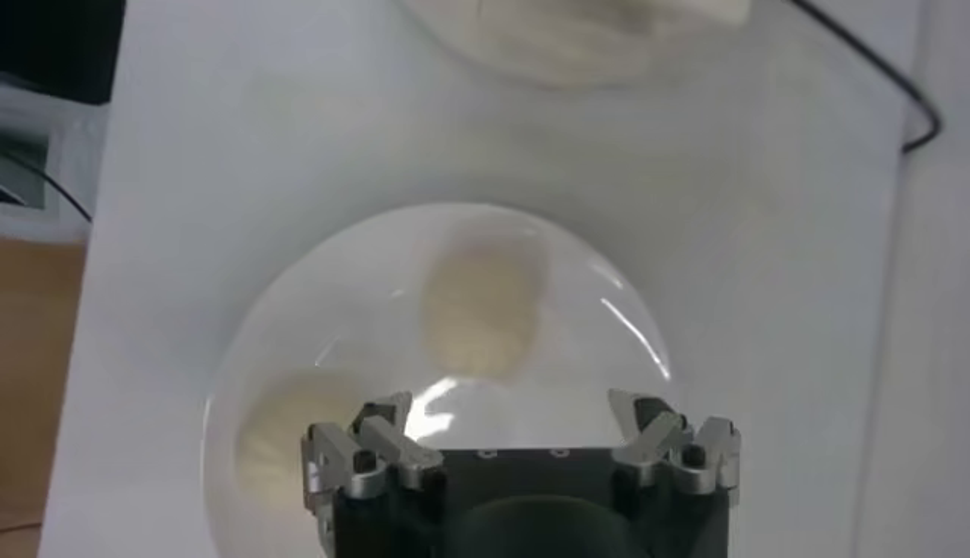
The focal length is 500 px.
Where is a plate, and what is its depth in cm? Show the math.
Location: (591, 349)
Opposite edges: (210, 431), (628, 283)
Size in the image = √((628 − 210)² + (431 − 283)²) = 443 px
Real size ≈ 27.8 cm
Depth = focal length × real size / size in the image = 500 × 27.8 / 443 = 31.4 cm
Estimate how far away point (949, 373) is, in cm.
40.1
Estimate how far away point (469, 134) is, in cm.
33.7
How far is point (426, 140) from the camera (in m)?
0.332
